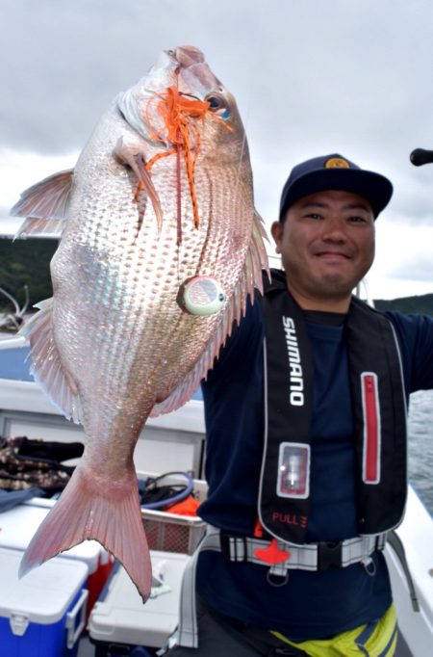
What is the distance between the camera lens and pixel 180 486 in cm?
374

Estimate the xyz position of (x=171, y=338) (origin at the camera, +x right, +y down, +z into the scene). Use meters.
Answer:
(-0.10, 0.02, 1.16)

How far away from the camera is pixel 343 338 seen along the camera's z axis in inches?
86.6

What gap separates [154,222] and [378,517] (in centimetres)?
148

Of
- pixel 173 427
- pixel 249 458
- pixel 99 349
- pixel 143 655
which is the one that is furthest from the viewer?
pixel 173 427

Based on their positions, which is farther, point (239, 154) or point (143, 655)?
point (143, 655)

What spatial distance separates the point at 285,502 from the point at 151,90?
4.65ft

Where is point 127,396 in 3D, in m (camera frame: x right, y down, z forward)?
(-0.21, 0.16, 1.17)

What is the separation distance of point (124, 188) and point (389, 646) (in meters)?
1.97

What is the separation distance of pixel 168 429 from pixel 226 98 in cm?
356

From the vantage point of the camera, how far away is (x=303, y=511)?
1.85m

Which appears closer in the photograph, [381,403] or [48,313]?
[48,313]

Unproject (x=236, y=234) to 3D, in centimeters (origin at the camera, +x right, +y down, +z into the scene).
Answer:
(5, -22, 120)

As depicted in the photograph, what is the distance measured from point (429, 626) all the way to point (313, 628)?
89 cm

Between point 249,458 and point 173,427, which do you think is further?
point 173,427

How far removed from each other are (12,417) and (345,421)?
3869 mm

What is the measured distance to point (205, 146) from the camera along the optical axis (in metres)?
1.21

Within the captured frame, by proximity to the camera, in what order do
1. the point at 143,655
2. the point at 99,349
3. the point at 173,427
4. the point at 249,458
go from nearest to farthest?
the point at 99,349, the point at 249,458, the point at 143,655, the point at 173,427

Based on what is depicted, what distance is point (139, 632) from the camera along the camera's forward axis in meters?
2.37

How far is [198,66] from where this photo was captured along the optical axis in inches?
50.4

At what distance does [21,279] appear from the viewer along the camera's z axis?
5879 millimetres

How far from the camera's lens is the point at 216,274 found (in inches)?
45.8

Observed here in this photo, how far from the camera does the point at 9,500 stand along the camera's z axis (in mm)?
2879
